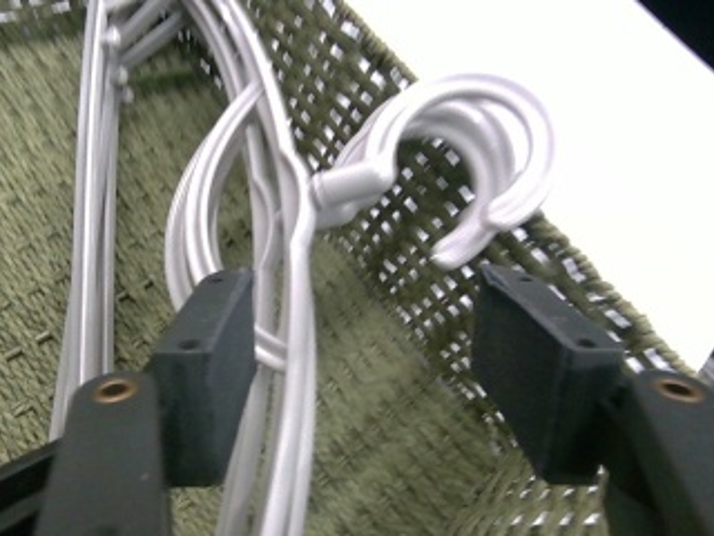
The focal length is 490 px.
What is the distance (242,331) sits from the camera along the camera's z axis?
9.1cm

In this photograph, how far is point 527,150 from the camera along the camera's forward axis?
0.570ft

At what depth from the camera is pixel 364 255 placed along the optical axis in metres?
0.274

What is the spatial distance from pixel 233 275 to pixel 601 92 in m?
0.529

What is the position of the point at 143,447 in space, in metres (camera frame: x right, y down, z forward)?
(-0.025, 0.021, 0.055)

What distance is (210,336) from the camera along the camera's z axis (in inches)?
2.93

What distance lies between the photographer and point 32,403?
19.2 cm

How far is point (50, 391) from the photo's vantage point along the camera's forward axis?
0.196 meters

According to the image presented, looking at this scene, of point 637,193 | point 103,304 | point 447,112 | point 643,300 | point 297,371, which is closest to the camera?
point 297,371

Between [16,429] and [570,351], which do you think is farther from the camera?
[16,429]

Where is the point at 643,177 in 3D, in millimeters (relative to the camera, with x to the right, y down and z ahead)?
(267, -84, 466)

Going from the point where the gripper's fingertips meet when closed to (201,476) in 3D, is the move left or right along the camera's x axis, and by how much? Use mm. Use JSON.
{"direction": "left", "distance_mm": 27}

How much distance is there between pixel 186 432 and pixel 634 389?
0.065 meters

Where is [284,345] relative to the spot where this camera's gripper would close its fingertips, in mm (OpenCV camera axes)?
(-25, 16, 34)

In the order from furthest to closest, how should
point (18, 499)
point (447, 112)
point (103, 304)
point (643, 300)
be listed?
point (643, 300)
point (103, 304)
point (447, 112)
point (18, 499)

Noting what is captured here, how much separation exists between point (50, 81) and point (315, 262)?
0.588ft

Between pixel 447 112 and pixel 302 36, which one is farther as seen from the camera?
pixel 302 36

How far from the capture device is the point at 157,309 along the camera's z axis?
0.753ft

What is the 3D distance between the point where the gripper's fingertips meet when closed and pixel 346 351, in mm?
150

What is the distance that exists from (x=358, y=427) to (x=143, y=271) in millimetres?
133

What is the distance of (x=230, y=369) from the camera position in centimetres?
8.2

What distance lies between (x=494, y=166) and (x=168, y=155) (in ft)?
0.598

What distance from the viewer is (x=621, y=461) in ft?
0.230

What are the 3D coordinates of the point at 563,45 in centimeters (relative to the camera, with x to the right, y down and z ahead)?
(21.9, -23.7, 52.8)

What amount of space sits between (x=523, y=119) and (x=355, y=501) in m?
0.181

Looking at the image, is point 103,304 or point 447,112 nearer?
point 447,112

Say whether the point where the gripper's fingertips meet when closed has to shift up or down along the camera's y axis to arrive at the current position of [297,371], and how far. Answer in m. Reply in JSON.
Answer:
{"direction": "down", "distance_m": 0.023}
